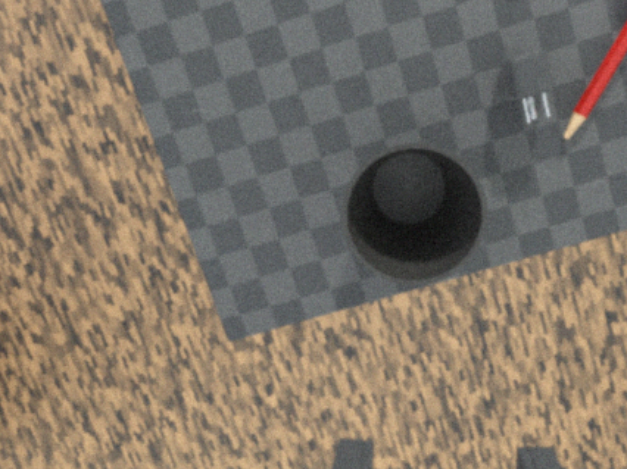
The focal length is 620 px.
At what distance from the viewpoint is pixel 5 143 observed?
138.4 centimetres

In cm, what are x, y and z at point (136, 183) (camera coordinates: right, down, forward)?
(-37.9, -11.2, 137.0)

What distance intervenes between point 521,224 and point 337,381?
1063 mm

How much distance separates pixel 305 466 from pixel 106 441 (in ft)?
1.561

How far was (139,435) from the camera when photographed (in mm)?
1514

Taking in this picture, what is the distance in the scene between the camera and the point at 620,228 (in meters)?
0.413

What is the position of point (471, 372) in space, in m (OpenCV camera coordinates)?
(0.361, 0.315, 1.379)

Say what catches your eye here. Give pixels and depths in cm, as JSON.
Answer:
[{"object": "plug", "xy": [527, 80], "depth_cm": 36.8}, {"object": "pencil", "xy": [621, 44], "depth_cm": 37.7}]

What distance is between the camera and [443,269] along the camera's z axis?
1.114 feet

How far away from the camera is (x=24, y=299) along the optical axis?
1.465m

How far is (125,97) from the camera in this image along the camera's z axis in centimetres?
132.9

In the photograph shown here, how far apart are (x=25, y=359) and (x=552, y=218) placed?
4.578ft

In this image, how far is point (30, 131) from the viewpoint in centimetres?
137.1

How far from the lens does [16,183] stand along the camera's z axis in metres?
1.402
